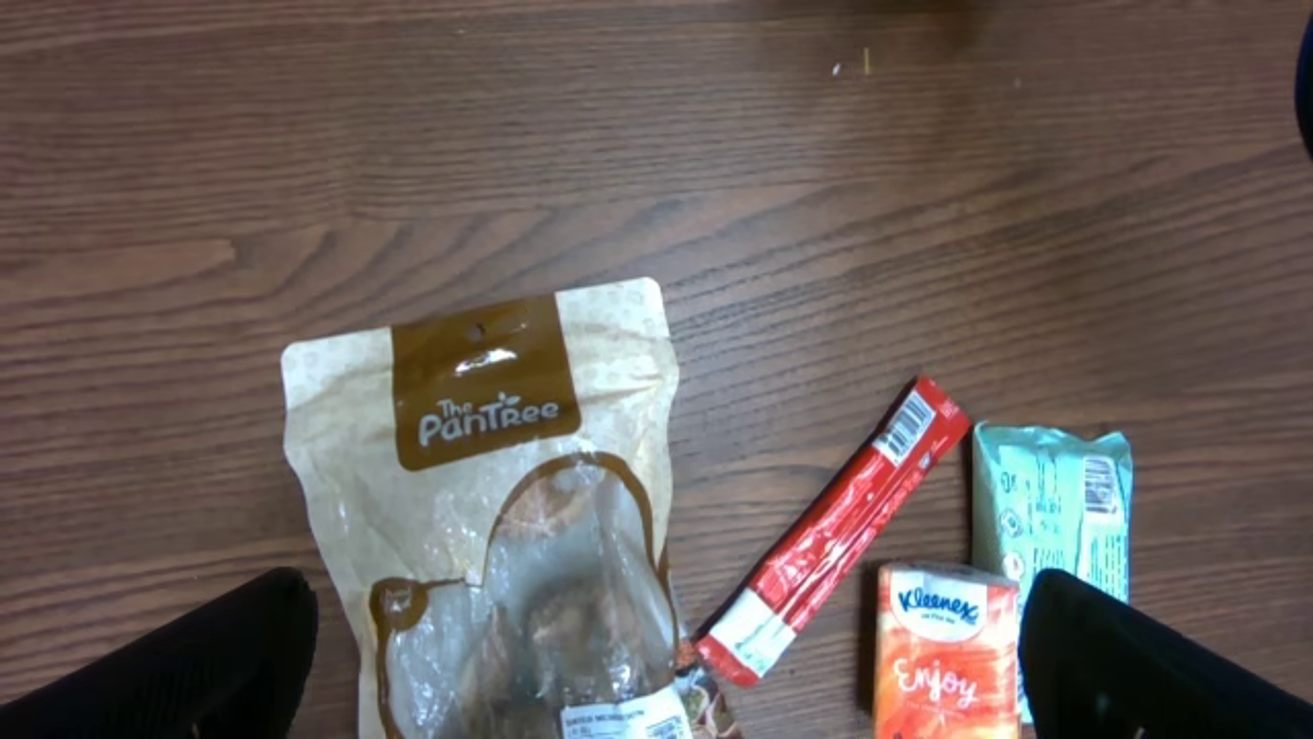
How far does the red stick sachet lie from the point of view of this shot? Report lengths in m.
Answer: 0.286 meters
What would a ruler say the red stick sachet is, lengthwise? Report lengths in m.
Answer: 0.157 meters
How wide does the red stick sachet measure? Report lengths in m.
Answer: 0.031 meters
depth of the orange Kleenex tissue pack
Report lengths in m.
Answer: 0.267 meters
